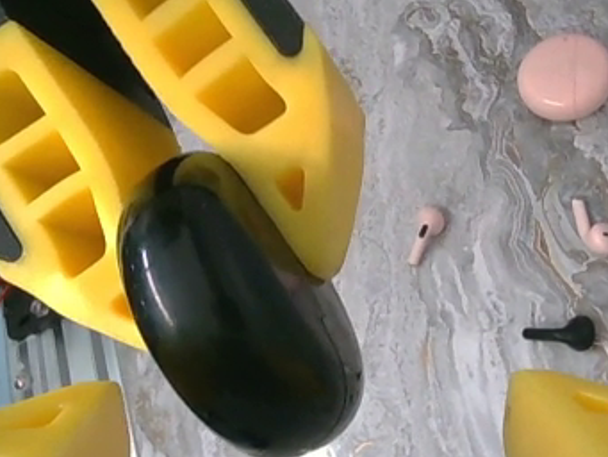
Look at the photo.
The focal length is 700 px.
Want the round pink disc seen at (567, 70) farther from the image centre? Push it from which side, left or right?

left

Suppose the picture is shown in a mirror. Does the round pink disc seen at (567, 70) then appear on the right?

no

